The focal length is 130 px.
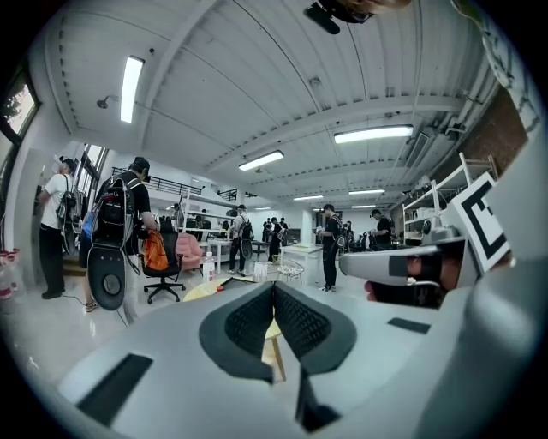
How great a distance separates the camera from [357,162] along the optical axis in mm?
2850

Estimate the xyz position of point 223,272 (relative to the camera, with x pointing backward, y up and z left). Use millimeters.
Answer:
(-2876, -1259, 1204)

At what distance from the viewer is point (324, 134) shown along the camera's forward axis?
2083 millimetres

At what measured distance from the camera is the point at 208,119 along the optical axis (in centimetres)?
176.9

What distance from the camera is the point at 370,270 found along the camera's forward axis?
11.2 centimetres

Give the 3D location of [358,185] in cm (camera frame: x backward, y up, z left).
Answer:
(-423.6, 127.4, -312.8)

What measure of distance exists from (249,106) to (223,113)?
0.457 m

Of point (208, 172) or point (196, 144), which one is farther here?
point (208, 172)

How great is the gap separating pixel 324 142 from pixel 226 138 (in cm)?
200.0

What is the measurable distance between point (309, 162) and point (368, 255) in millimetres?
3503

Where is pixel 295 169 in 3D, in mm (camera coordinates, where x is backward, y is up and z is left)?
(-3567, 1460, -628)

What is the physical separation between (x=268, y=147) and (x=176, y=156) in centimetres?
249.6

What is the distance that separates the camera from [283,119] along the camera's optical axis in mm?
1830

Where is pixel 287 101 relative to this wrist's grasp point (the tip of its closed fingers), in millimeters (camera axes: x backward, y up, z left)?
(-1361, 1750, -182)

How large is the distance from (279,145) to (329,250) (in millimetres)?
2348

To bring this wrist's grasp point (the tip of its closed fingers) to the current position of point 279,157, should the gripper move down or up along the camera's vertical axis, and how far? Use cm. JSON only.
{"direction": "up", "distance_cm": 126.3}

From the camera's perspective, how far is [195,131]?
2.018m

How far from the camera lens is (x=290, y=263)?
2284mm

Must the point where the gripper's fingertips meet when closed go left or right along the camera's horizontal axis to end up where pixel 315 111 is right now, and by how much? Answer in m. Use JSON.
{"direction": "right", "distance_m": 0.631}

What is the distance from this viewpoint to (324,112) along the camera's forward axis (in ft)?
5.080

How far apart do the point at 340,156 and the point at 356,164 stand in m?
0.633

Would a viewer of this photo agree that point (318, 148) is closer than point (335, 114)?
No

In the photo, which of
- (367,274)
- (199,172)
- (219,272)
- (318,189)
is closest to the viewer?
(367,274)

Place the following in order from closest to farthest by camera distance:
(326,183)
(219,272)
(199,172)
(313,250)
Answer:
1. (313,250)
2. (219,272)
3. (199,172)
4. (326,183)

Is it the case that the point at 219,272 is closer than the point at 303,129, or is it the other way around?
the point at 303,129

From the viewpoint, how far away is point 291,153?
9.311 feet

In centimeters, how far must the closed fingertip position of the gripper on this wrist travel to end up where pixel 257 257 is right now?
449.9
